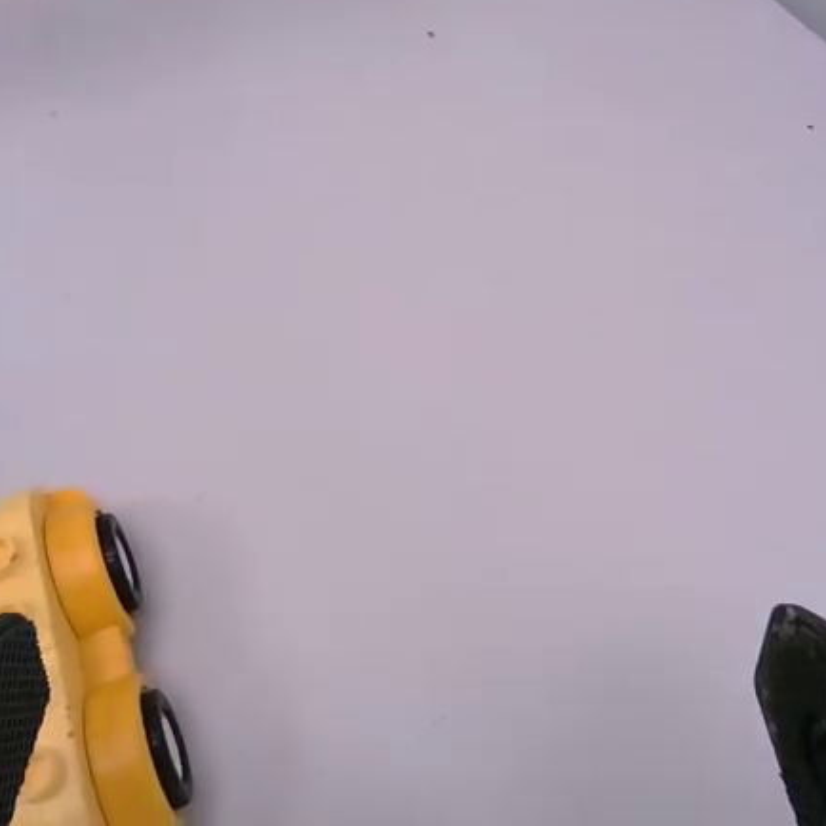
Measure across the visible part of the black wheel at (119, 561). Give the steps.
Actual size ≈ 2.6 cm
Edge pixels: (103, 513), (136, 610)
Apparent size = √((136 − 103)² + (610 − 513)²) = 102 px
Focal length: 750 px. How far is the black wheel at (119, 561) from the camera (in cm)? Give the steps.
Distance = focal length × actual size ÷ apparent size = 750 × 2.6 ÷ 102 = 19.1 cm
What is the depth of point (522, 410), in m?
0.240
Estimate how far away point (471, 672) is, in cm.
19.6
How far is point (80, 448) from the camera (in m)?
0.226
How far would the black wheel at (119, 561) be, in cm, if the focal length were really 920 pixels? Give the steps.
Distance = focal length × actual size ÷ apparent size = 920 × 2.6 ÷ 102 = 23.5 cm
